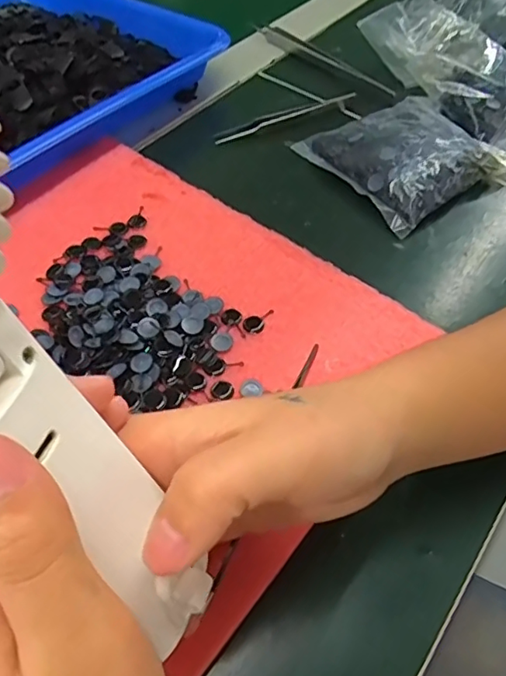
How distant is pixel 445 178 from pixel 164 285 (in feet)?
0.617

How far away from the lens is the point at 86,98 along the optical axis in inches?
15.31

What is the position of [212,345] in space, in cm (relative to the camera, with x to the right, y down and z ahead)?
(-2.0, 0.4, 27.7)

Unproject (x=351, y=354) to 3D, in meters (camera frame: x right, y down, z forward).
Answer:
(0.049, 0.008, 0.279)

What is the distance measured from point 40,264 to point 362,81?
0.288 metres

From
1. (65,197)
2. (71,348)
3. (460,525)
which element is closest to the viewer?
(460,525)

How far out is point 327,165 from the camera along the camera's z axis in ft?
1.210

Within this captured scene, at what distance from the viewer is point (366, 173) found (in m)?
0.356

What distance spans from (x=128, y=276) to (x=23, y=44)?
0.821 feet

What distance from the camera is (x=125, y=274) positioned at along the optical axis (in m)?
0.297

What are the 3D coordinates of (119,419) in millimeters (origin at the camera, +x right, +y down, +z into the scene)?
(-40, 24, 168)

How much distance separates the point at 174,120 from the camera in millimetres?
407

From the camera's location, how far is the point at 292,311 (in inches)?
11.54

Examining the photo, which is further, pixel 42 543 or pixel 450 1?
pixel 450 1

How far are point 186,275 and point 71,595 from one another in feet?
0.697

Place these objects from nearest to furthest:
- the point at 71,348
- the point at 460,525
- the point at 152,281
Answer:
the point at 460,525
the point at 71,348
the point at 152,281

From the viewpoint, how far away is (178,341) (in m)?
0.274

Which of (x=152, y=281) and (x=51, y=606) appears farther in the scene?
(x=152, y=281)

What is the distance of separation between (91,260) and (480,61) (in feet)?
1.139

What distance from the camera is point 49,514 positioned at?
111 mm

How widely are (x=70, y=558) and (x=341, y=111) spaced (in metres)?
0.391

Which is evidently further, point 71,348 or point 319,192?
point 319,192

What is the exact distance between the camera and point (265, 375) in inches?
10.58
